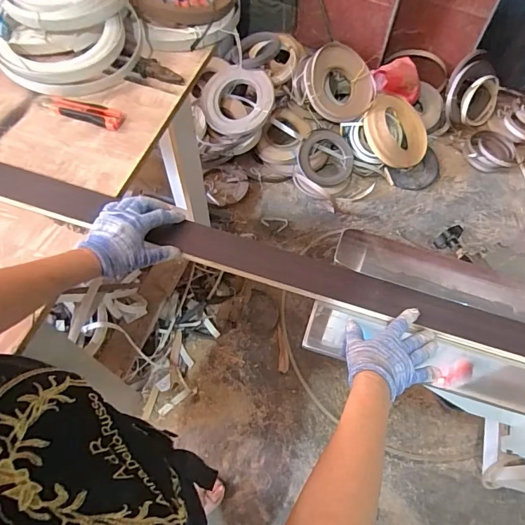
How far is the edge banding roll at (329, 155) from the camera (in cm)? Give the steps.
Edge pixels: (325, 128), (325, 189)
True span parallel to the image plane ≈ 25.1 cm
Span in the image = 189 - 128 = 61 px
Focal length ≈ 400 px
Depth = focal length · true span / span in the image = 400 · 25.1 / 61 = 164.6 cm
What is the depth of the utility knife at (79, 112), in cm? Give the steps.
Edge pixels: (45, 99), (123, 123)
True span parallel to the image plane ≈ 14.2 cm
Span in the image = √((123 - 45)² + (123 - 99)²) = 82 px
Depth = focal length · true span / span in the image = 400 · 14.2 / 82 = 69.3 cm
